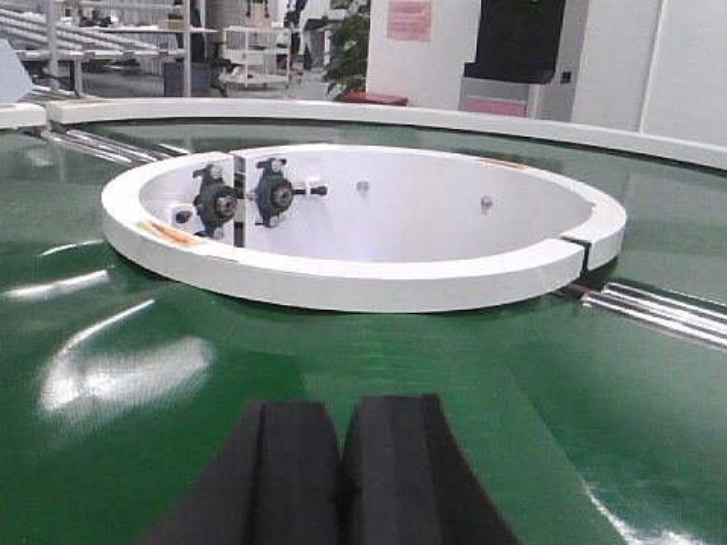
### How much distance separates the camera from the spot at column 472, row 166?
In this image, the depth of the spot at column 472, row 166 is roughly 110.2 centimetres.

